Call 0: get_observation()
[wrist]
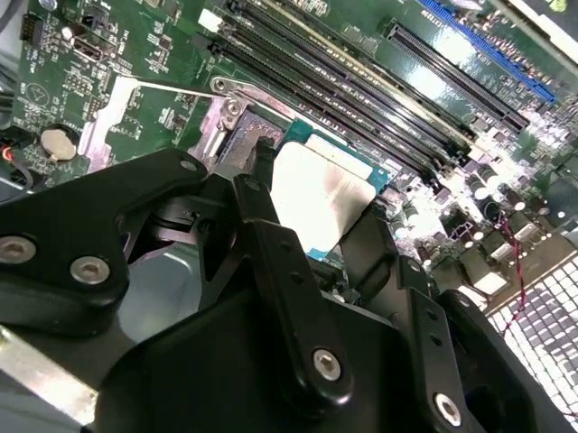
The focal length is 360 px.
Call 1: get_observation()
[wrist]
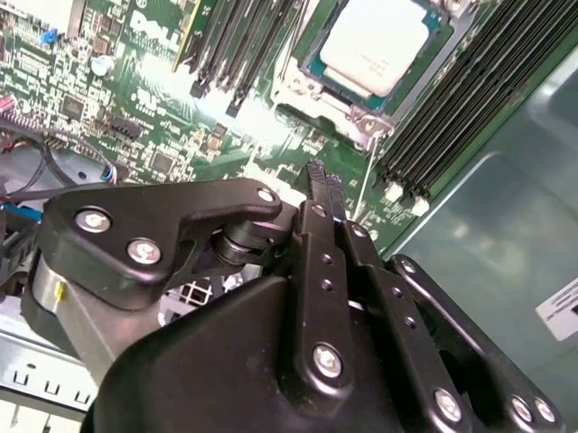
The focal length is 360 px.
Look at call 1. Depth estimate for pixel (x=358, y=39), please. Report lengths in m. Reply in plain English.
Pixel (x=358, y=39) sits 0.175 metres from the camera.
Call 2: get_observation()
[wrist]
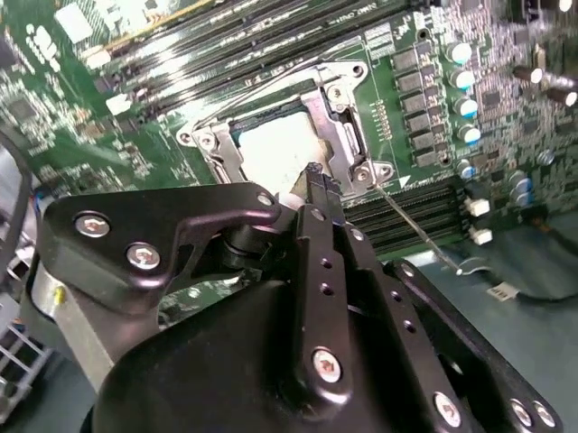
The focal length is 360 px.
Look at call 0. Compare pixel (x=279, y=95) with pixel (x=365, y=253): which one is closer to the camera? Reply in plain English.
Comparing pixel (x=279, y=95) and pixel (x=365, y=253), the smaller distance from the camera belongs to pixel (x=365, y=253).
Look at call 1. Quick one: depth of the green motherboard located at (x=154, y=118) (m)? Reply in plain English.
The depth of the green motherboard located at (x=154, y=118) is 0.210 metres.
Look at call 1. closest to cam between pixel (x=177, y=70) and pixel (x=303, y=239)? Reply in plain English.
Of pixel (x=177, y=70) and pixel (x=303, y=239), nearest the camera position is pixel (x=303, y=239).
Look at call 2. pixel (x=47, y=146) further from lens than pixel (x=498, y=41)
Yes.
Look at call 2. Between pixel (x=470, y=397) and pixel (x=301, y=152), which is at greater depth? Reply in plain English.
Comparing pixel (x=470, y=397) with pixel (x=301, y=152), the object at greater depth is pixel (x=301, y=152).
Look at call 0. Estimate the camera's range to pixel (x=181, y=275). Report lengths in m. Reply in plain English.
The camera depth at pixel (x=181, y=275) is 0.241 metres.
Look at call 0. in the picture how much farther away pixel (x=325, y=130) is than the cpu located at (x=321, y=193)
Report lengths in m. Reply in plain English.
From the viewpoint, pixel (x=325, y=130) is farther than the cpu located at (x=321, y=193) by approximately 0.055 metres.
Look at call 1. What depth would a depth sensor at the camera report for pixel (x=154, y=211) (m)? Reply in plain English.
The distance between the lens and pixel (x=154, y=211) is 0.082 metres.
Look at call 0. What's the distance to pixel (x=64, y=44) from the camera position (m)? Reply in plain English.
Looking through the camera, pixel (x=64, y=44) is about 0.181 metres away.
